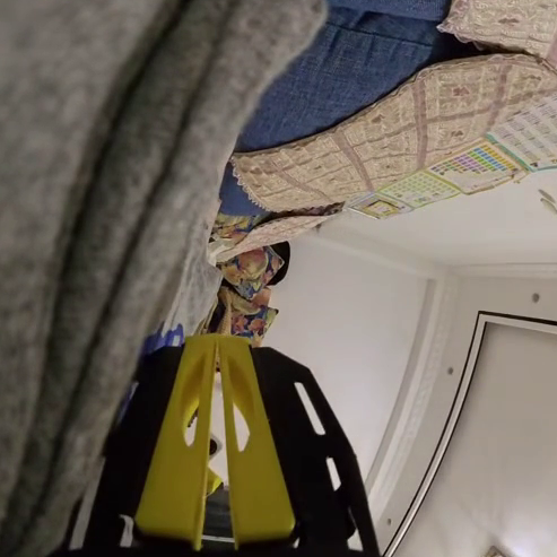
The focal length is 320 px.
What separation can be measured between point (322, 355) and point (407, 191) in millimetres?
2689

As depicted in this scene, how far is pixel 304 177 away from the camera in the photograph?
1.432 m

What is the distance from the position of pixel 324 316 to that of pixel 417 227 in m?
1.830

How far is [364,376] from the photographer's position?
4.665 metres

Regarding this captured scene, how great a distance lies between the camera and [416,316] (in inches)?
191.08

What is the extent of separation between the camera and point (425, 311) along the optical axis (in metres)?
4.801

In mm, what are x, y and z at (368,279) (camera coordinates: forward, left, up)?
(4716, -1353, 13)

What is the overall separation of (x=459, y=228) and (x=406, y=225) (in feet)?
2.024

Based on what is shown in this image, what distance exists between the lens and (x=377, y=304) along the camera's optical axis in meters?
4.733

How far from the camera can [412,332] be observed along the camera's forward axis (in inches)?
190.54

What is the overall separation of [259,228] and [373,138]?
1.231 meters

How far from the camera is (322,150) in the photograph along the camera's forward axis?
1.200m

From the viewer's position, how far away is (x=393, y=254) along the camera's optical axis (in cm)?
460.7

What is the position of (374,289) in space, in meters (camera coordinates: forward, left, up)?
(4.727, -1.448, -0.135)

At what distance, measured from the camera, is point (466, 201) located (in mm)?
2470

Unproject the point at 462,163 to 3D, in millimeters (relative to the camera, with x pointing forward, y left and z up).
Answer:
(1947, -1255, 812)
